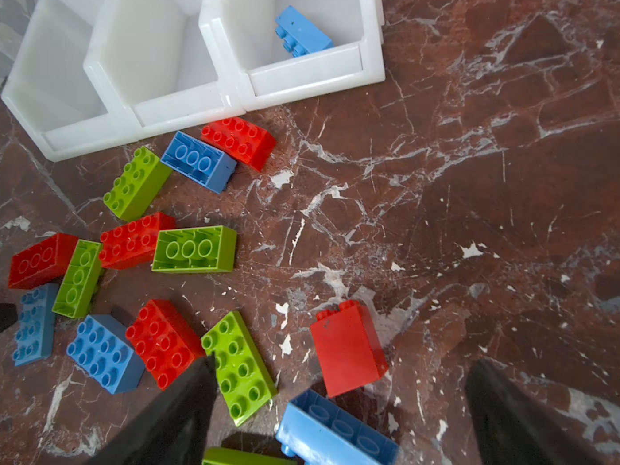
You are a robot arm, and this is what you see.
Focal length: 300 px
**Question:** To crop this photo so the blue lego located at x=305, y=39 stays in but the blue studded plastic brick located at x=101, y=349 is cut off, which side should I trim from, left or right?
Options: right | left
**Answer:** left

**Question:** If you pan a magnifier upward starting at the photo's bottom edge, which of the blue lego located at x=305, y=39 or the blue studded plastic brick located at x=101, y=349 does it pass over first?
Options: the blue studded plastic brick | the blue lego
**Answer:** the blue studded plastic brick

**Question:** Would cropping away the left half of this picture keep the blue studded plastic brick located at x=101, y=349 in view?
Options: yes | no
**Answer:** no

